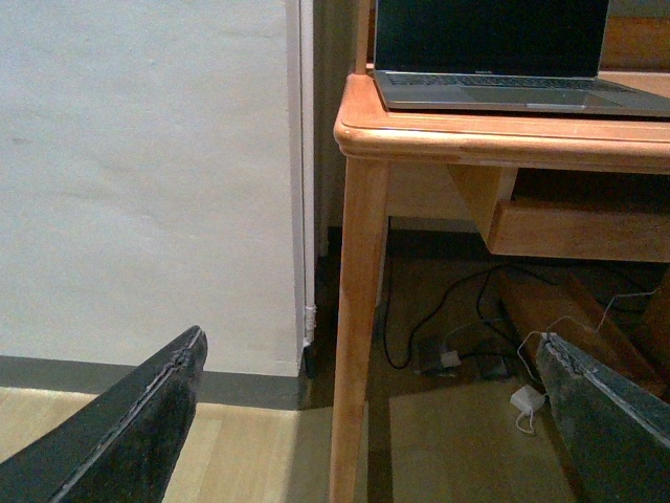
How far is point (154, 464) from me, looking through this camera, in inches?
3.1 inches
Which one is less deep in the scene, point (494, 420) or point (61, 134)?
Point (61, 134)
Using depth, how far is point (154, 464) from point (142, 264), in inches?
31.2 inches
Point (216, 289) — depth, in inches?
32.4 inches
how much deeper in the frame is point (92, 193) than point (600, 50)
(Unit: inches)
7.3 inches
